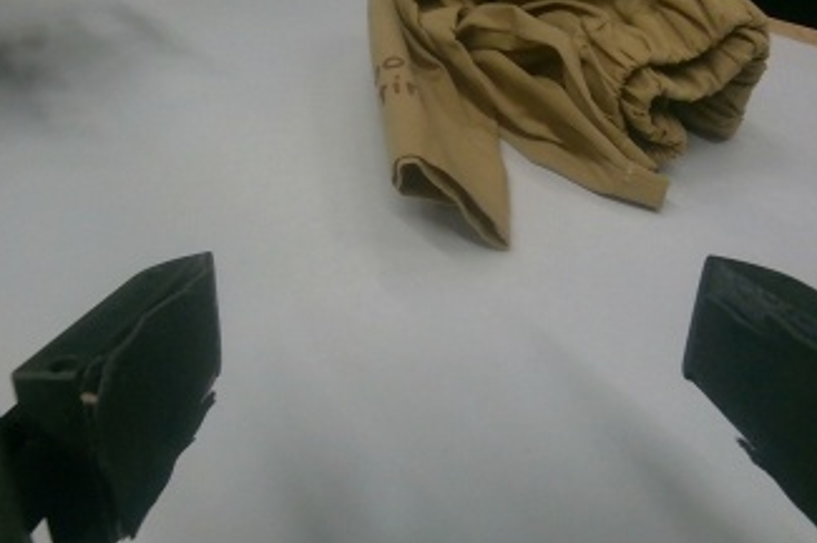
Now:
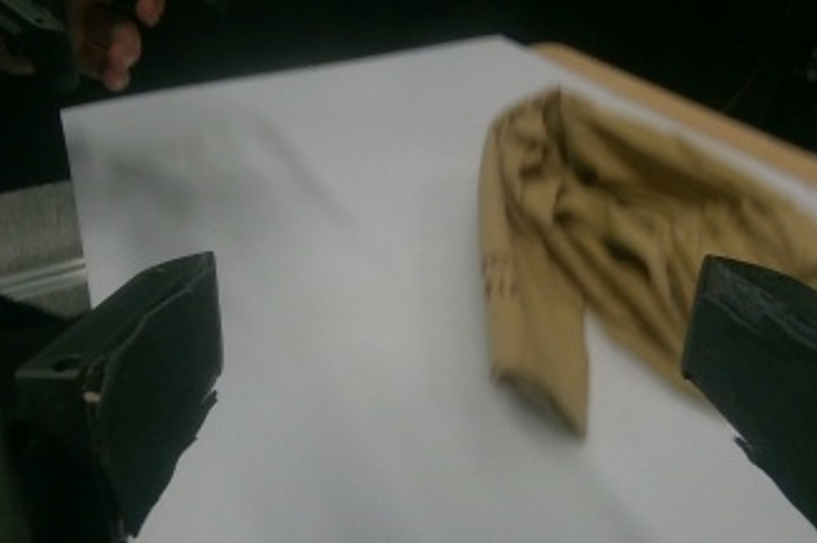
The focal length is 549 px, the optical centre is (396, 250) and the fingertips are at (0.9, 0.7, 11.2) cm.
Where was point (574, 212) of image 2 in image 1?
[476, 24]
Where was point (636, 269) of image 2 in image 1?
[549, 78]
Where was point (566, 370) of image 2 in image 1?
[481, 178]
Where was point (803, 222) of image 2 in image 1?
out of view
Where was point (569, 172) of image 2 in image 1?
out of view
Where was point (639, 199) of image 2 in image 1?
[546, 9]
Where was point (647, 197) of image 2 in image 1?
[554, 6]
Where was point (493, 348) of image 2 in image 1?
[391, 143]
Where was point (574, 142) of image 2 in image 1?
out of view
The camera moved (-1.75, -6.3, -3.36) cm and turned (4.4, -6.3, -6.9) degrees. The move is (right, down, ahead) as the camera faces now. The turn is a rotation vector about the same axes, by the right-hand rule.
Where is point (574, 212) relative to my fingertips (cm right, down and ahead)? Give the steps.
Match in image 1: (476, 24)
Lens distortion: small
With the camera's turn undone = (476, 24) rotated by (-4.4, 6.3, 6.9) degrees = (560, 82)
Parallax in y = 82 − 212 = -130 px
Pixels from centre = 82 − 250 = -168 px
Depth = (focal length × move down − pixels from centre × move ahead) ÷ parallax = (549 × (-6.3) − (-168) × (-3.36)) ÷ (-130) = (-3458.7 − 564.48) ÷ (-130) = -4023.18 ÷ (-130) = 30.9 cm
Right of the camera = (x − centre x) × depth ÷ focal length = (574 − 396) × 30.9 ÷ 549 = 10.0 cm
Down from the camera = (y − centre y) × depth ÷ focal length = (212 − 250) × 30.9 ÷ 549 = -2.1 cm
Offset = (right, down, depth) − fingertips = (10.0, -2.1, 30.9) − (0.9, 0.7, 11.2) = (9.1, -2.8, 19.7) cm
Between the fingers? no
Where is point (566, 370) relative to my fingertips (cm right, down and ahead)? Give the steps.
Match in image 1: (481, 178)
Lens distortion: small
With the camera's turn undone = (481, 178) rotated by (-4.4, 6.3, 6.9) degrees = (549, 234)
Parallax in y = 234 − 370 = -136 px
Pixels from centre = 234 − 250 = -16 px
Depth = (focal length × move down − pixels from centre × move ahead) ÷ parallax = (549 × (-6.3) − (-16) × (-3.36)) ÷ (-136) = (-3458.7 − 53.76) ÷ (-136) = -3512.46 ÷ (-136) = 25.8 cm
Right of the camera = (x − centre x) × depth ÷ focal length = (566 − 396) × 25.8 ÷ 549 = 8.0 cm
Down from the camera = (y − centre y) × depth ÷ focal length = (370 − 250) × 25.8 ÷ 549 = 5.6 cm
Offset = (right, down, depth) − fingertips = (8.0, 5.6, 25.8) − (0.9, 0.7, 11.2) = (7.1, 4.9, 14.6) cm
Between the fingers? no
